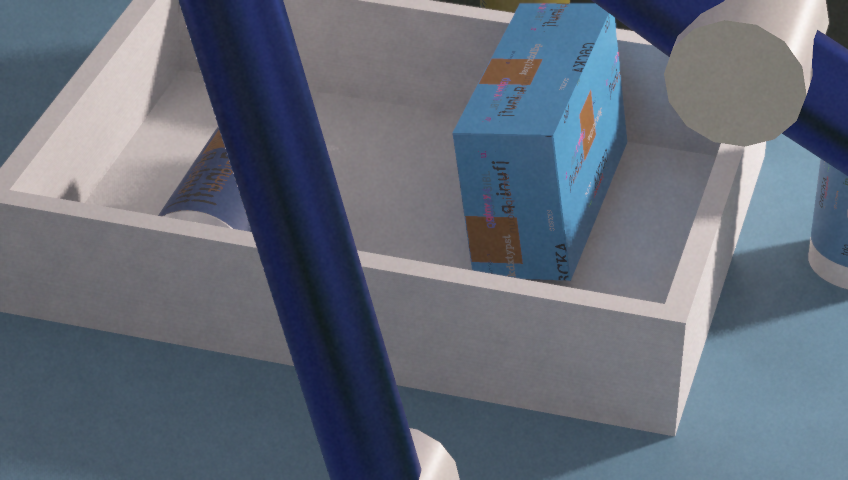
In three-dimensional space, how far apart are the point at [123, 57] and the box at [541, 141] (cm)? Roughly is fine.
29 centimeters
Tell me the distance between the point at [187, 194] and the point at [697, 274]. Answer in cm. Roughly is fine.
29 centimeters
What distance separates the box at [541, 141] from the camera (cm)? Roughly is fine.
144 centimeters
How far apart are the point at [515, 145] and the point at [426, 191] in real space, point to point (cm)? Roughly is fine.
14 centimeters
